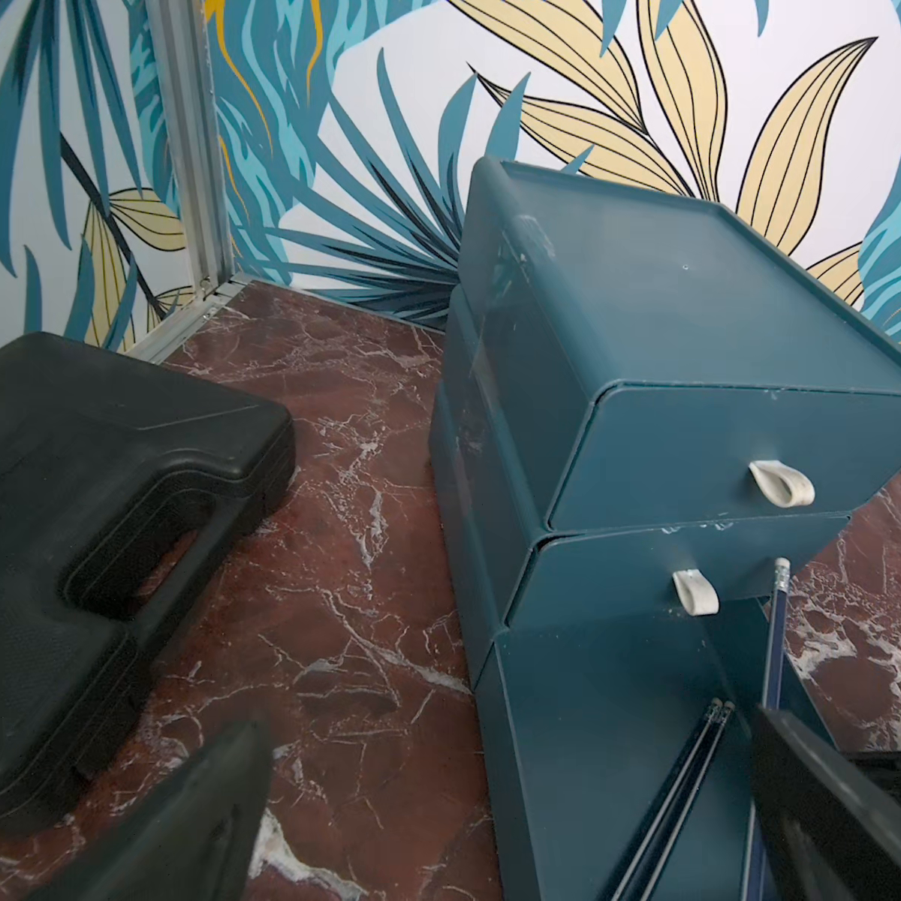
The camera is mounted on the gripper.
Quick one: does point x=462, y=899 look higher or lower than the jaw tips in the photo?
Lower.
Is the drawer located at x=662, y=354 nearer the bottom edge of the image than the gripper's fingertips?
No.
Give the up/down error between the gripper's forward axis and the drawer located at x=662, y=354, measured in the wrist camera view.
Up: 3 centimeters.
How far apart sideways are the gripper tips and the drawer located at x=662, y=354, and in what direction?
Right: 6 centimeters.
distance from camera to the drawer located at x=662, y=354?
Roughly 18 centimeters.
